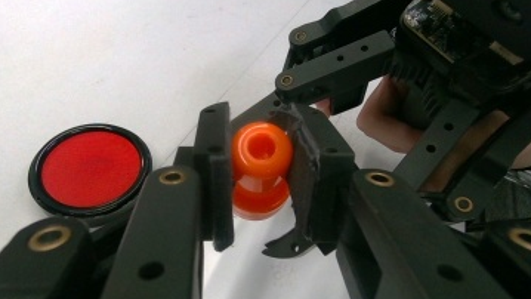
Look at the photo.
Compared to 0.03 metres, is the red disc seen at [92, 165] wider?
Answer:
Yep.
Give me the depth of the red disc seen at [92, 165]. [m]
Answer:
0.190
